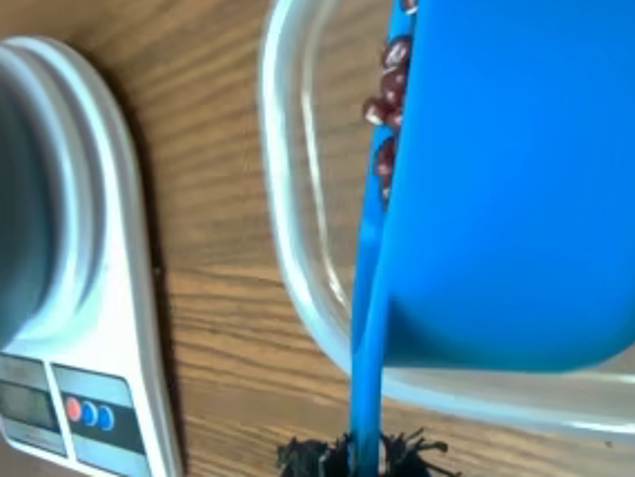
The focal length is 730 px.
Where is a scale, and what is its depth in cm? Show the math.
Pixel: (74, 377)
Opposite edges: (29, 38), (89, 475)
Apparent size = sqrt((89 - 29)**2 + (475 - 38)**2) = 441 px
True size ~ 21.8 cm
Depth = focal length * true size / apparent size = 730 * 21.8 / 441 = 36.1 cm
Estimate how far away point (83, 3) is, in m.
0.348
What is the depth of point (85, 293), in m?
0.329
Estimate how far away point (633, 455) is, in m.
0.214
